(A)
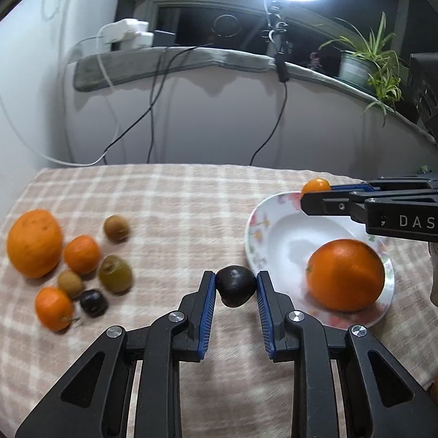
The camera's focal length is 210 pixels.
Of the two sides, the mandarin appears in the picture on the right.
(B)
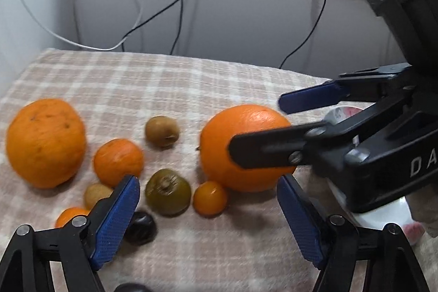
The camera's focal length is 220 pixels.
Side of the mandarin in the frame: left.
